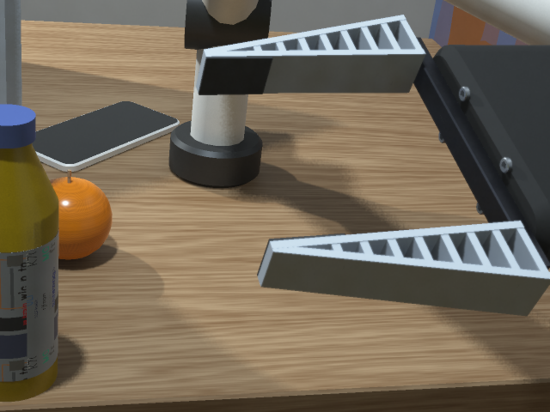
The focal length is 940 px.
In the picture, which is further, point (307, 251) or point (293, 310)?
point (293, 310)

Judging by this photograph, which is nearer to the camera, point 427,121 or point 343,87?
point 343,87

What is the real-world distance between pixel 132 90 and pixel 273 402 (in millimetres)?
526

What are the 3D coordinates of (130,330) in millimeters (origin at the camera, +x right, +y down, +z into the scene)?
(-97, 84, 629)

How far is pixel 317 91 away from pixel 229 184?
50.4 cm

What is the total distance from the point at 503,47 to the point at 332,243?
12.3cm

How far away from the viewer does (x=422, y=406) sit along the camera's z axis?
618 mm

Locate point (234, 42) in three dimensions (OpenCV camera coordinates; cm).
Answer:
(-3.4, -13.7, 78.4)

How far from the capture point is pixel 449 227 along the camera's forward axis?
27.6cm

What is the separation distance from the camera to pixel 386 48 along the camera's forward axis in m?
0.337

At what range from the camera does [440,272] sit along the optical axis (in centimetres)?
26.6

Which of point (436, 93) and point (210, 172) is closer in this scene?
point (436, 93)

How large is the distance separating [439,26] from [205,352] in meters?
0.827

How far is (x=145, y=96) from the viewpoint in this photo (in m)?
1.014

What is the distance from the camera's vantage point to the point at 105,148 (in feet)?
2.837

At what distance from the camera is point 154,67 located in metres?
1.100

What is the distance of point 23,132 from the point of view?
1.615 ft
